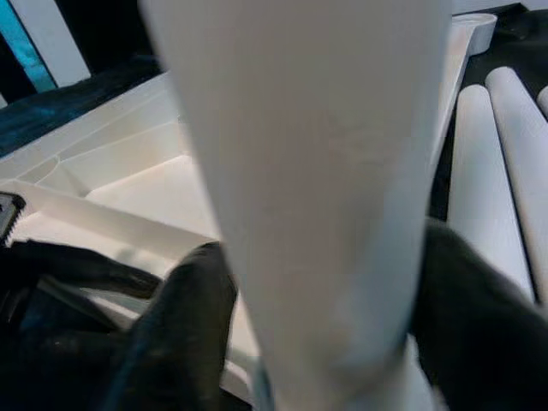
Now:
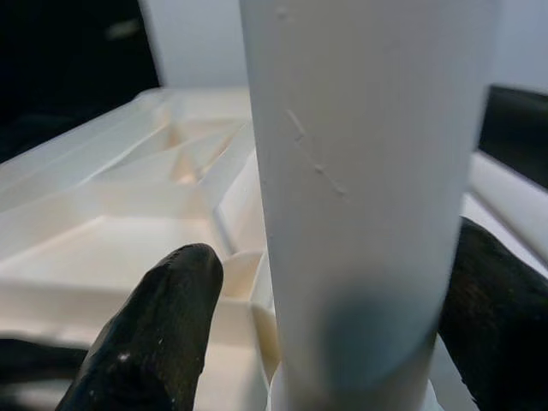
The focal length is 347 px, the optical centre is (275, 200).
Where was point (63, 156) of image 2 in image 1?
[159, 96]
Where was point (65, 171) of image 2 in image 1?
[159, 110]
